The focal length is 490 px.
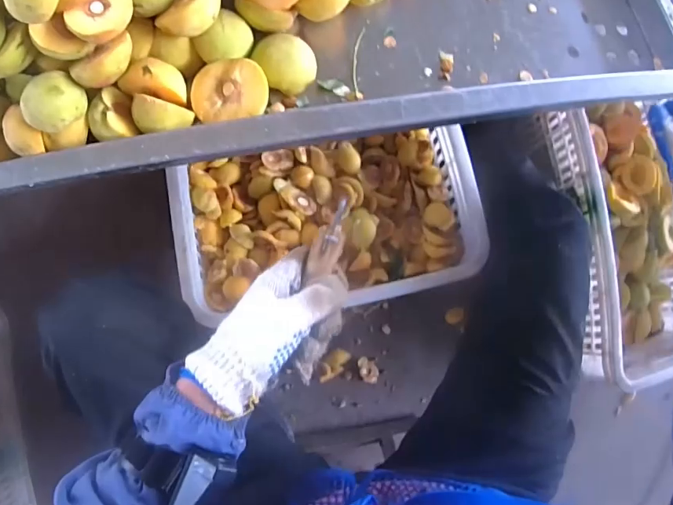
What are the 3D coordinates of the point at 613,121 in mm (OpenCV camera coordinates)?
(539, -218, 787)

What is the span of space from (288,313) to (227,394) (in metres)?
0.072

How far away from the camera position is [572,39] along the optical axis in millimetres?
463

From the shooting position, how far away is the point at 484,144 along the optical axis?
89.2cm

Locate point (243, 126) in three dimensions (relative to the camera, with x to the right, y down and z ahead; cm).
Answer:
(-7.3, -10.0, 37.2)

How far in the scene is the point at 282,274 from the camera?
364mm

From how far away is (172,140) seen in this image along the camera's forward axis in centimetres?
36.1

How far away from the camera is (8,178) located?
34.5 centimetres

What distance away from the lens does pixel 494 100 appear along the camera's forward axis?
0.394m

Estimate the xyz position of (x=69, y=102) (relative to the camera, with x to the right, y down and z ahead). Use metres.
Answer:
(-0.212, -0.119, 0.332)

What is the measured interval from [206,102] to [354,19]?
18.8cm

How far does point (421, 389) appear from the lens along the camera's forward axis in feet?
2.621

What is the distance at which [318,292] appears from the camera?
0.355 metres

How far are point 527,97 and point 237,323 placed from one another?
0.315 meters

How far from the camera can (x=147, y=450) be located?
0.311 metres
